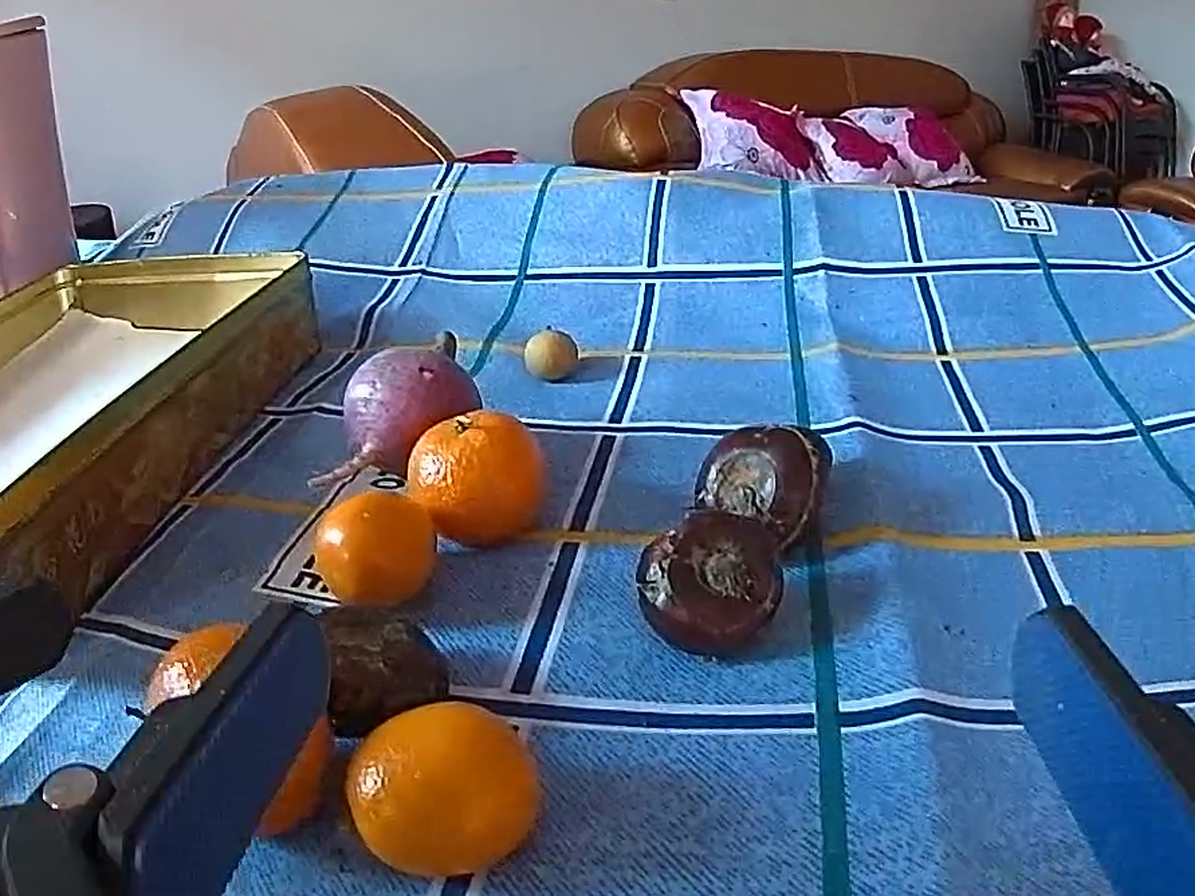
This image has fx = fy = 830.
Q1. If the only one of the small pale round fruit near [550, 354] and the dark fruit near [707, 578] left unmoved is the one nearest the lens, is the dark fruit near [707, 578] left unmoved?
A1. Yes

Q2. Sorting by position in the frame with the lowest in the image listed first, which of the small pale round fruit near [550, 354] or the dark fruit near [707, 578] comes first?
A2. The dark fruit

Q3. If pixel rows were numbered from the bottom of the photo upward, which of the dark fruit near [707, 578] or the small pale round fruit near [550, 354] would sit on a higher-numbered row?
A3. The small pale round fruit

